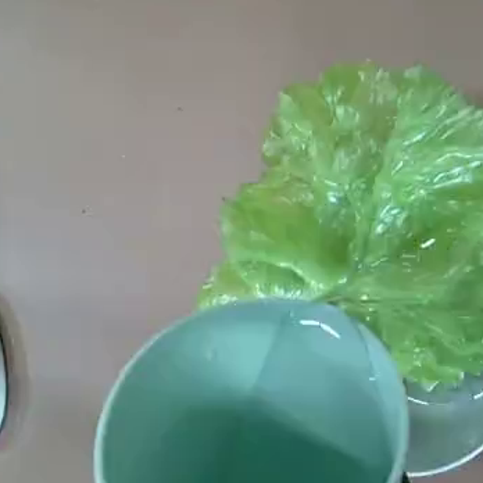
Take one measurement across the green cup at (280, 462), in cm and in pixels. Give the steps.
Real span ≈ 6.6 cm
Endpoints: (95, 462), (404, 462)
Span in the image = 404 - 95 = 309 px
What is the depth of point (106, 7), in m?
0.39
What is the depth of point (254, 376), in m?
0.15
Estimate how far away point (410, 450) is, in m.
0.21
